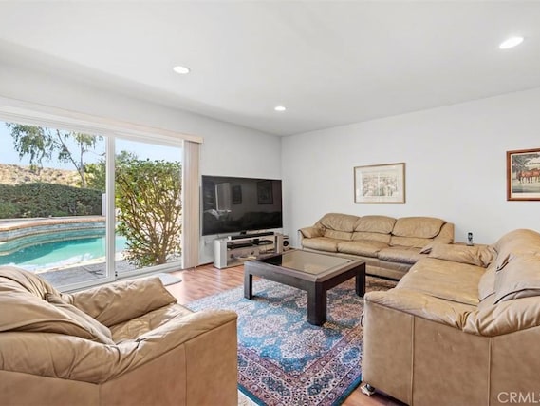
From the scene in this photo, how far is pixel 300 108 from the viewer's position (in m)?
3.95

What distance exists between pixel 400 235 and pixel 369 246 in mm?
656

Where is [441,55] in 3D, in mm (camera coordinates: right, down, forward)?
(1642, -1404, 2388)

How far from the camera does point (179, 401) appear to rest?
3.38ft

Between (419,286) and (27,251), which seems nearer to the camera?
(419,286)

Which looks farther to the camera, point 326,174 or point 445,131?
point 326,174

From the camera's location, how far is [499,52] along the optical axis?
2.33 m

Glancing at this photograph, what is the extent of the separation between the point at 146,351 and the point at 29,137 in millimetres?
3364

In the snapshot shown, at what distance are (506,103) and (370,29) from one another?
2613 millimetres

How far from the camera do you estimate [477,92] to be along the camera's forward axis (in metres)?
3.23

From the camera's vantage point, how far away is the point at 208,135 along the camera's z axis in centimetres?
447

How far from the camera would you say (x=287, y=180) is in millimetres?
5785

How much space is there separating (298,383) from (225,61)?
9.12 ft

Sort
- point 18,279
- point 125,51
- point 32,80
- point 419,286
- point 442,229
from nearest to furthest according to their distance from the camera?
point 18,279 → point 419,286 → point 125,51 → point 32,80 → point 442,229

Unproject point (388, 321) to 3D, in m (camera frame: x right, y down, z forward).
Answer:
(0.66, 0.65, 1.40)

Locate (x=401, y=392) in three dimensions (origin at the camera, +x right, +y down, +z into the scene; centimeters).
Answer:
(71, 101, 135)

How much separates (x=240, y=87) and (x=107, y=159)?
2033 millimetres

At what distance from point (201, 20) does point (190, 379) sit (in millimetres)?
2316

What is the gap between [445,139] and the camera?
148 inches

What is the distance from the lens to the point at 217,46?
2321 millimetres

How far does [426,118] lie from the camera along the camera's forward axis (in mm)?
3922

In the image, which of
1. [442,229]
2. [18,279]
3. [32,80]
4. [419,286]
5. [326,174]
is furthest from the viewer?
[326,174]

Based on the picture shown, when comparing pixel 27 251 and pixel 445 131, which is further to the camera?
pixel 445 131
